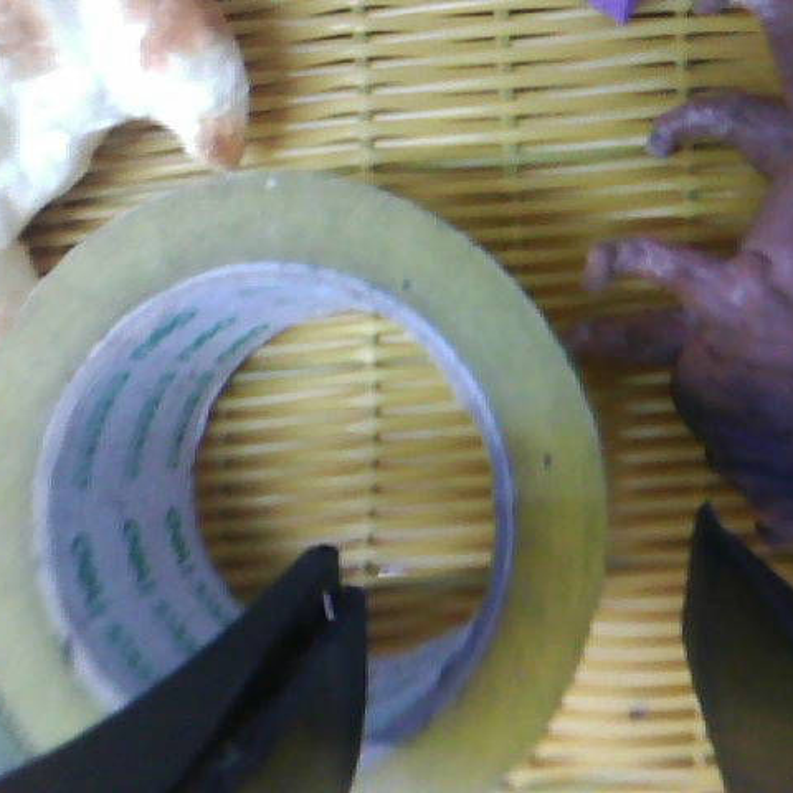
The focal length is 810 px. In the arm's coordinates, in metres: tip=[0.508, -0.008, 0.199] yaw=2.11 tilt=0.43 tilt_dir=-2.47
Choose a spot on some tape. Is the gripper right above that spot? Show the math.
Tape: pixel (99, 389)
Going straight down, the gripper lands at: (529, 583)
Gap right in the picture ≈ -0.075 m
Gap up in the picture ≈ 0.033 m
Picture right, in the arm's axes = (cos(yaw), sin(yaw)) = (cos(2.11), sin(2.11)) = (-0.513, 0.858)
Picture up, in the arm's axes = (-sin(yaw), cos(yaw)) = (-0.858, -0.513)
Move = gap right * picture right + gap up * picture up = -0.075 * (-0.513, 0.858) + 0.033 * (-0.858, -0.513) = (0.010, -0.081) m
Target = tip + move = (0.508, -0.008) + (0.010, -0.081) = (0.518, -0.089) m
Distance to move = sqrt(0.010^2 + (-0.081)^2) = 0.082 m
Lined up (within 0.02 m)? 0.082 >= 0.02, so no
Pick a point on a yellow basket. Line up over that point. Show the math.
Yellow basket: pixel (503, 114)
Going straight down, the gripper lands at: (529, 583)
Gap right in the picture ≈ -0.007 m
Gap up in the picture ≈ 0.096 m
Picture right, in the arm's axes = (cos(yaw), sin(yaw)) = (cos(2.11), sin(2.11)) = (-0.513, 0.858)
Picture up, in the arm's axes = (-sin(yaw), cos(yaw)) = (-0.858, -0.513)
Move = gap right * picture right + gap up * picture up = -0.007 * (-0.513, 0.858) + 0.096 * (-0.858, -0.513) = (-0.079, -0.055) m
Target = tip + move = (0.508, -0.008) + (-0.079, -0.055) = (0.429, -0.063) m
Distance to move = sqrt((-0.079)^2 + (-0.055)^2) = 0.096 m
Lined up before moving (within 0.02 m)? 0.096 >= 0.02, so no
